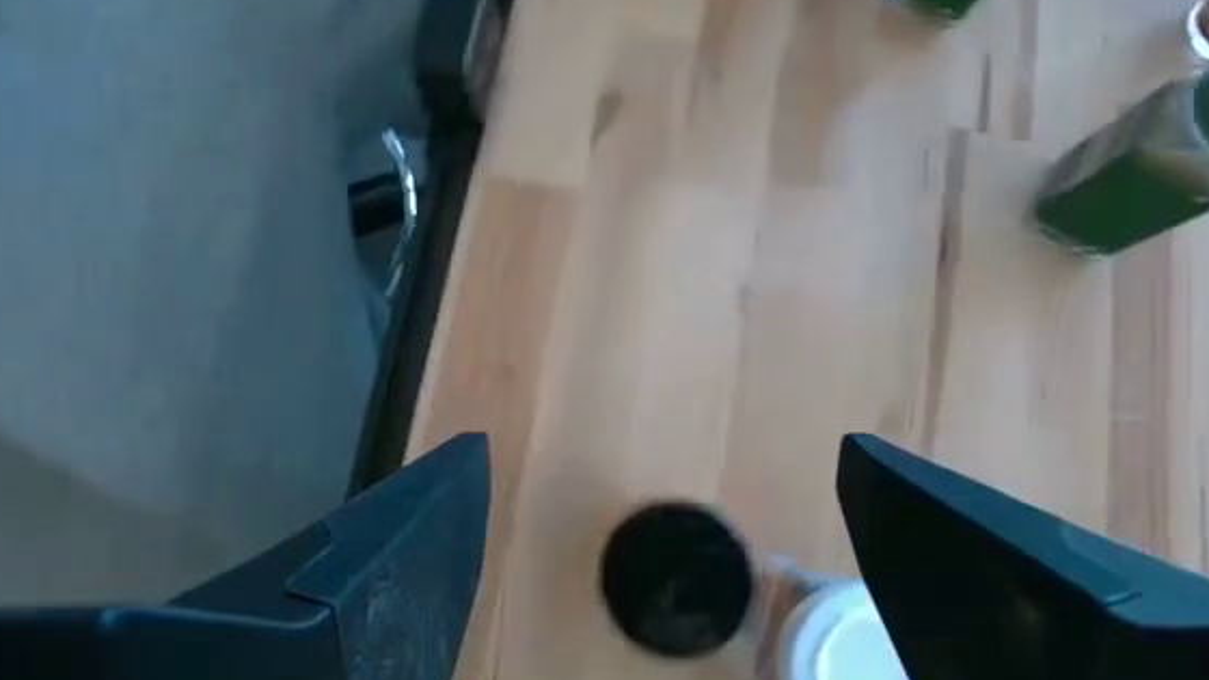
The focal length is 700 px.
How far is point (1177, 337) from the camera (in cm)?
33.4
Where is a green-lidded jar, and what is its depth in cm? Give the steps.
Pixel: (1186, 152)
Edge pixels: (1143, 99), (1201, 215)
Apparent span = √((1201 − 1143)² + (215 − 99)²) = 130 px
Actual span ≈ 5.2 cm
Depth = focal length × actual span / apparent span = 700 × 5.2 / 130 = 28.0 cm
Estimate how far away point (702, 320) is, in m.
0.327
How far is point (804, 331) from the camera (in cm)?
32.8
